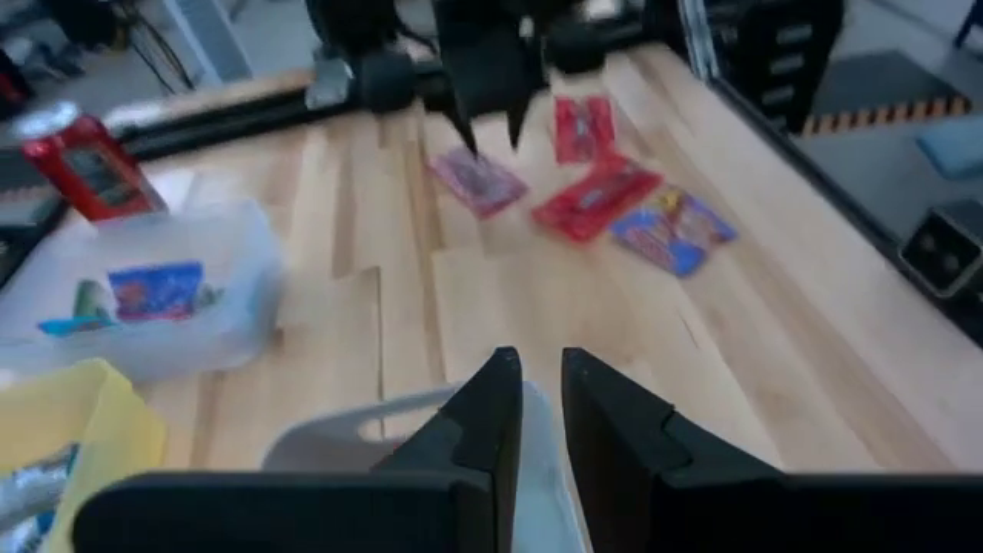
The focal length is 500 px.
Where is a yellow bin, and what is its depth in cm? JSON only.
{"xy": [80, 406], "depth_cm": 32.1}
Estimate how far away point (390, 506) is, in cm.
3.6
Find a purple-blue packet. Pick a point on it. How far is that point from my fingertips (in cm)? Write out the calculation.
Where the fingertips would meet: pixel (542, 368), depth ~ 11.0 cm
Purple-blue packet: pixel (155, 291), depth ~ 39.9 cm
Ahead = object depth - fingertip depth = 39.9 - 11.0 = 28.9 cm
Right of the fingertips ~ -28.5 cm
Down from the fingertips ~ -1.1 cm
Distance = sqrt(ahead**2 + right**2 + down**2) = sqrt(28.9**2 + (-28.5)**2 + (-1.1)**2) = 40.6 cm
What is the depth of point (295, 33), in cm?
312.6
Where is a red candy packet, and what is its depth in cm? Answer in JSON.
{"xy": [483, 183], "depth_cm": 47.2}
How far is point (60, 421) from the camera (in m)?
0.33
